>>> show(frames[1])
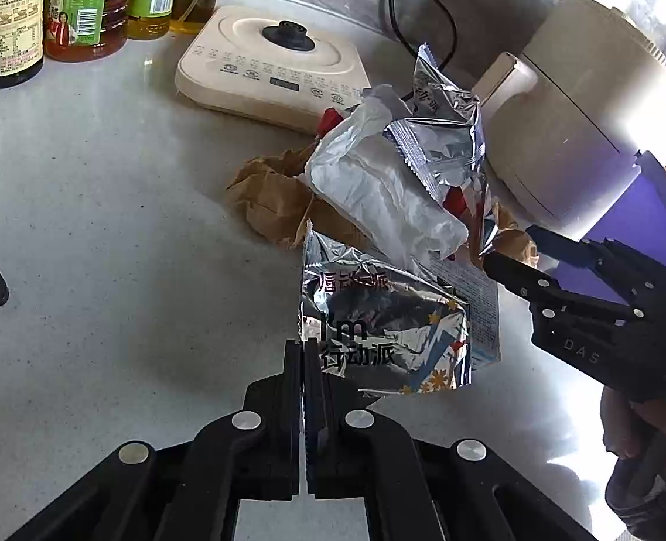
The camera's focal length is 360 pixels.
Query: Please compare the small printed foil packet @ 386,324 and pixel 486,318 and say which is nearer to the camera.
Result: small printed foil packet @ 386,324
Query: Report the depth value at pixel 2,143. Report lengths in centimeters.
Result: 14.9
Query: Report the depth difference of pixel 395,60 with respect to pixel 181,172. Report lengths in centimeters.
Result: 21.4
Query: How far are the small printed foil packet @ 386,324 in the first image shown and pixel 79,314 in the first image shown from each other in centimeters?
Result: 13.3
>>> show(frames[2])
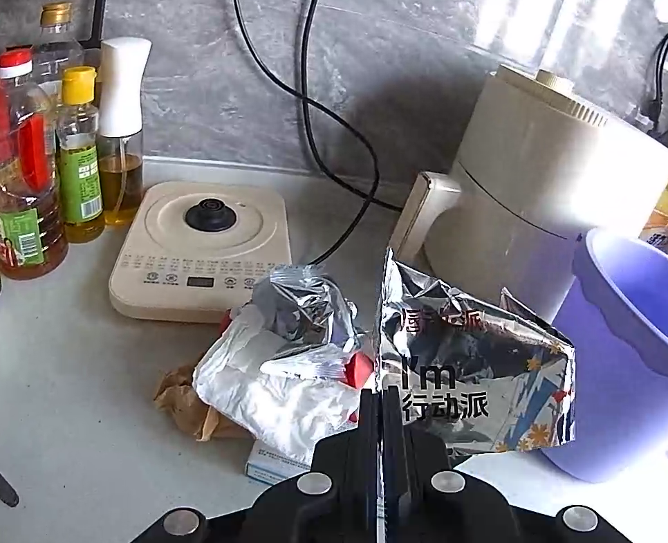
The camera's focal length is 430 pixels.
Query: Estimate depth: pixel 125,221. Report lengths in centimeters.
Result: 45.6
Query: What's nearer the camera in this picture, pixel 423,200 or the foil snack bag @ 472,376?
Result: foil snack bag @ 472,376
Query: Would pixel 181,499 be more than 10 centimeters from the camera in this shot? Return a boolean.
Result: True
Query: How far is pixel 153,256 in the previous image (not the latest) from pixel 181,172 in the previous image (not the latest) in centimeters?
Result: 6.4
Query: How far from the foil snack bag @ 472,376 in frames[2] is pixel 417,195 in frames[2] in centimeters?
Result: 31.4
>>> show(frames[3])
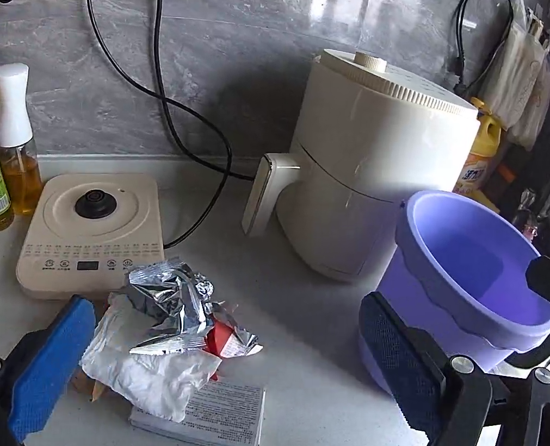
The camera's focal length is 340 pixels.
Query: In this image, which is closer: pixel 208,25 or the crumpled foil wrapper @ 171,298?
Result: crumpled foil wrapper @ 171,298
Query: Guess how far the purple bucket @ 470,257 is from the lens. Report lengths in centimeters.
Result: 35.9
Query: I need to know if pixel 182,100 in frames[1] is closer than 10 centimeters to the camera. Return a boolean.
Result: False
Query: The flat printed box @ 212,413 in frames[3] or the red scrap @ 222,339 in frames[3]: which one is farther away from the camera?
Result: red scrap
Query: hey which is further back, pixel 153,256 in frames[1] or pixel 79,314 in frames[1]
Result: pixel 153,256 in frames[1]
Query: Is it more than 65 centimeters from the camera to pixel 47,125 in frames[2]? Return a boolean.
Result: False
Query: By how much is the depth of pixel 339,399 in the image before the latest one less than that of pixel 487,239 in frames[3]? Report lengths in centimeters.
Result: 6.4
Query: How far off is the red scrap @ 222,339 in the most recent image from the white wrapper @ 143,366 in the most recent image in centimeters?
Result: 7.8
